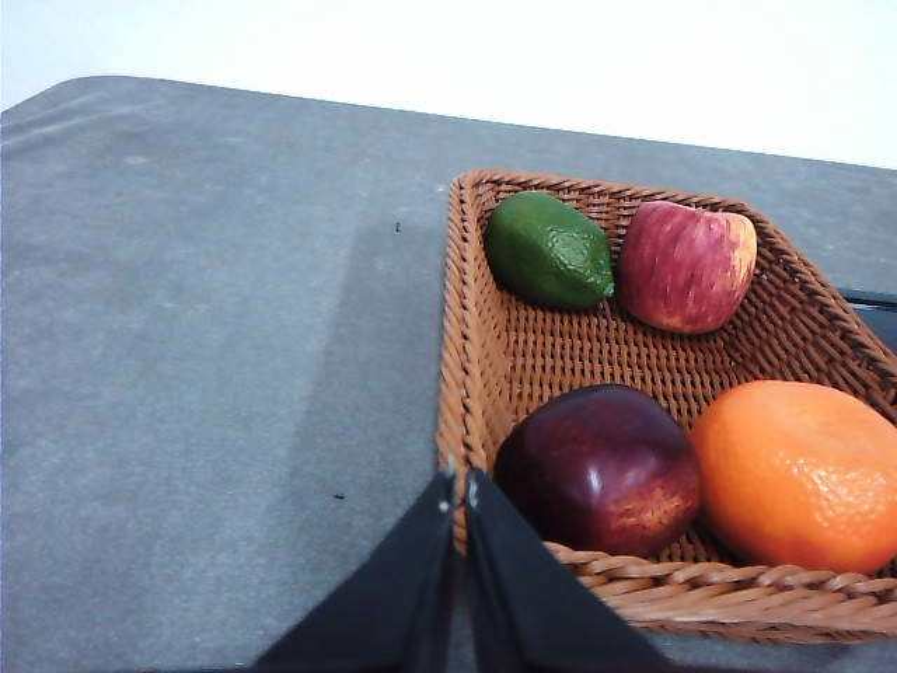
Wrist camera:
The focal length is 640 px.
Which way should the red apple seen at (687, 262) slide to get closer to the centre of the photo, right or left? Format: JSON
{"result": "left"}
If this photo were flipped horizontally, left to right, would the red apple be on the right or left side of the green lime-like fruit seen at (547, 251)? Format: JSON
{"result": "left"}
